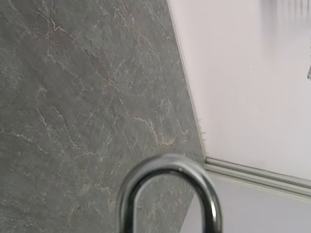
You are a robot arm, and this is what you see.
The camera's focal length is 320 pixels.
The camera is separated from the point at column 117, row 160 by 52.2 centimeters.
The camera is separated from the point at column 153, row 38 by 56.3 centimeters.
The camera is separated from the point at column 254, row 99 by 72.1 centimeters.
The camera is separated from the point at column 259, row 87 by 69.3 centimeters.
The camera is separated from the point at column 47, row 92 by 37.6 centimeters.
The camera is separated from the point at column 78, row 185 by 45.0 centimeters.
